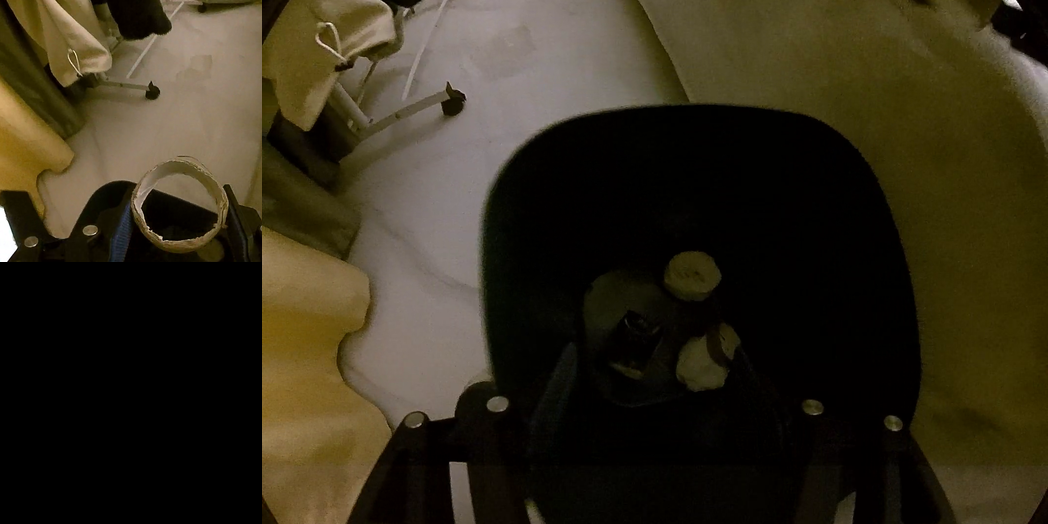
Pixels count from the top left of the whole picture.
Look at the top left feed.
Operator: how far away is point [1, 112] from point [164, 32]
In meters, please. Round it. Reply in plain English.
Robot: Looks like 0.42 m.
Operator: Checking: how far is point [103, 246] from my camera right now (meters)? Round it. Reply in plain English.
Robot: 0.07 m, roughly.
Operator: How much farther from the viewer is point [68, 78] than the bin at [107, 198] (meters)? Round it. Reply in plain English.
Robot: Depth difference is 0.18 m.
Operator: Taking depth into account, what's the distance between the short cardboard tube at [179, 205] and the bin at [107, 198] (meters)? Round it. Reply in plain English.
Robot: I get 0.10 m.
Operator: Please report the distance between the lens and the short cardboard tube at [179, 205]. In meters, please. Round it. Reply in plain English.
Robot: The short cardboard tube at [179, 205] sits about 0.22 m away.
